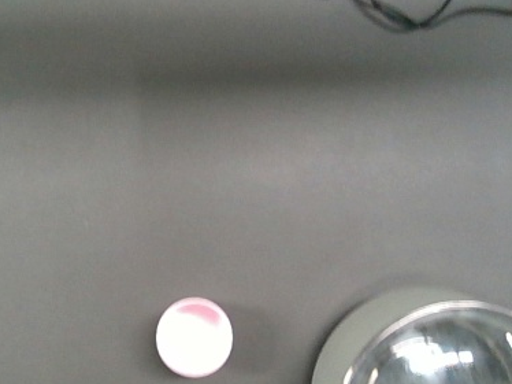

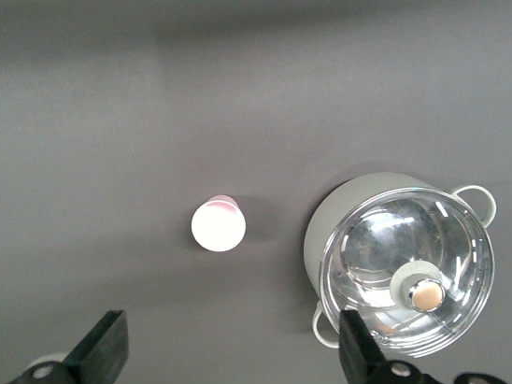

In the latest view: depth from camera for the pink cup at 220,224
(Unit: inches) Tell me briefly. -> Estimated at 20.6 inches.
